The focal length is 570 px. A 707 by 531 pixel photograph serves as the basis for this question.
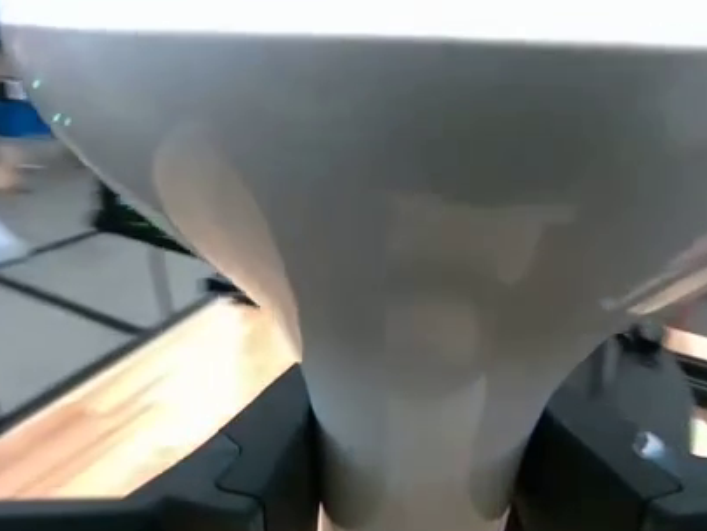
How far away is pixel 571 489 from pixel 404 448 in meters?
0.023

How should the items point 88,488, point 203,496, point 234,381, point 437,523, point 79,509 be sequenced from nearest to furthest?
point 79,509, point 203,496, point 437,523, point 88,488, point 234,381

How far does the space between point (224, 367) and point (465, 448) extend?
475 millimetres

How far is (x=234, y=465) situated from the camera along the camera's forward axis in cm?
6.5

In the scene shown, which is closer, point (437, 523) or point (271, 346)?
point (437, 523)

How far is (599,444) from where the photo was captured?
0.071 m

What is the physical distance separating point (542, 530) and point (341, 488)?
31 mm

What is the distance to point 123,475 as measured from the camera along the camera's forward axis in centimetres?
39.1

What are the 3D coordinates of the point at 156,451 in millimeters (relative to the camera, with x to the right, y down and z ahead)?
(-147, 138, 416)

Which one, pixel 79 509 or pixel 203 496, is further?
pixel 203 496

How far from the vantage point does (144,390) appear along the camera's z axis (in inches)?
18.87

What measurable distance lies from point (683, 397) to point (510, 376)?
0.564 feet

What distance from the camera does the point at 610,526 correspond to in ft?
0.211

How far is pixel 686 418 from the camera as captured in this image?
19.0cm

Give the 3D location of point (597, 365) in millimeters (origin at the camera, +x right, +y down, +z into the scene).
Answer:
(87, 36, 199)

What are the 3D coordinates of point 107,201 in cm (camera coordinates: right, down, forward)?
(-34.4, -8.9, 79.7)

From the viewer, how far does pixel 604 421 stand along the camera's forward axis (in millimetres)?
78

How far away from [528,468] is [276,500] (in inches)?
1.71

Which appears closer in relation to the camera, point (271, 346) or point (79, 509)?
point (79, 509)

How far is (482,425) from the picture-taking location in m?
0.070

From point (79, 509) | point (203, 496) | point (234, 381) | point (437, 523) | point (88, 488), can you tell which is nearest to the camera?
point (79, 509)

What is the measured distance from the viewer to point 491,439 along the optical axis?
2.87 inches
